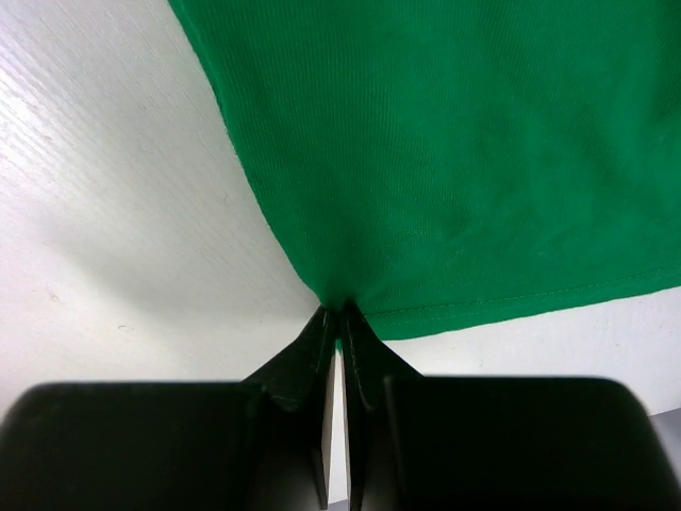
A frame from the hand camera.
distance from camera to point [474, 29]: 8.4 cm
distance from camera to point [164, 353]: 15.3 cm
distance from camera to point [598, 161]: 11.4 cm
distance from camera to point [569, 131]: 10.6 cm
